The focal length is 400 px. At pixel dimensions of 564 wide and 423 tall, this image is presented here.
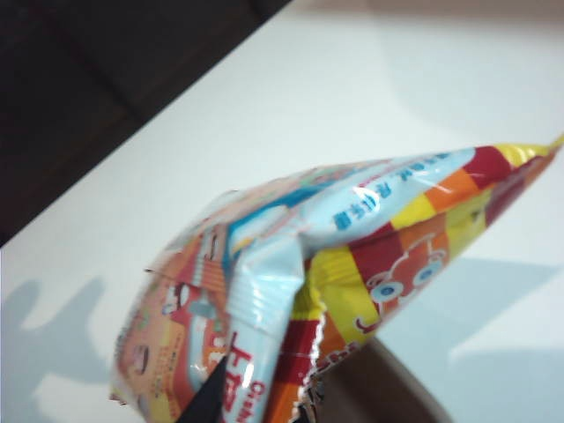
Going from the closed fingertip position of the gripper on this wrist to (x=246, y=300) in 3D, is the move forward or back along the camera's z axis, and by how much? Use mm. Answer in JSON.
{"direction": "back", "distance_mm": 22}

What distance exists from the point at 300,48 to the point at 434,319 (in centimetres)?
42.3

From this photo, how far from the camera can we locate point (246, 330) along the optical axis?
73mm

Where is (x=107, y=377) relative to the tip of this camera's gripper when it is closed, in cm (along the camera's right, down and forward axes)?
(-13.0, 9.3, 21.6)

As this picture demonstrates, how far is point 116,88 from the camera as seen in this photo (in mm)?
2615

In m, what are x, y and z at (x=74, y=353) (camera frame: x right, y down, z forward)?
(-0.186, 0.125, 0.351)

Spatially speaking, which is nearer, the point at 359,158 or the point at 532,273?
the point at 532,273

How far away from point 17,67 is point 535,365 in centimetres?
282.8

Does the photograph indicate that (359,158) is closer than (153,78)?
Yes

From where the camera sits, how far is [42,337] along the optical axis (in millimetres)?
393

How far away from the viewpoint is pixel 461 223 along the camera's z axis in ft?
0.307

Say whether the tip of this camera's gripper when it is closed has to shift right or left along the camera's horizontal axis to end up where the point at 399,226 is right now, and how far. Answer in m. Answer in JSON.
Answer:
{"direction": "right", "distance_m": 0.034}

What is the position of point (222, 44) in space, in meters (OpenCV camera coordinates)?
(-0.464, -1.191, 2.892)

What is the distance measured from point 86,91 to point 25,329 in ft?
8.132

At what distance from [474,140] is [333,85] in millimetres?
188

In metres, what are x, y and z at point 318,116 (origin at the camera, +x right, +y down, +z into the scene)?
(0.032, -0.094, 0.403)

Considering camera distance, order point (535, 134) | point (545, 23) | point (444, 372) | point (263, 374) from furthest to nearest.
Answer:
point (545, 23), point (535, 134), point (444, 372), point (263, 374)

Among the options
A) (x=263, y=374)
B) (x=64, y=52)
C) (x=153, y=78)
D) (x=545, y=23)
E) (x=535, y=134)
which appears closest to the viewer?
(x=263, y=374)

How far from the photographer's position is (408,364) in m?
0.207

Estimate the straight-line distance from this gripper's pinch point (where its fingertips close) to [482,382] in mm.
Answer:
141

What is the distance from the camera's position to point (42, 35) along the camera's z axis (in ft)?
7.569

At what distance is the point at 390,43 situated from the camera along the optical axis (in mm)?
424

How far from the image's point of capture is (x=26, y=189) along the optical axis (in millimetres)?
2480

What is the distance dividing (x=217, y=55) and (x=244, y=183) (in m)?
2.769

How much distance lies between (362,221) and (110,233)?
0.437 meters

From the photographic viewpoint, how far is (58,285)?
44.5 cm

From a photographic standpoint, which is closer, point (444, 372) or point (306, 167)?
point (444, 372)
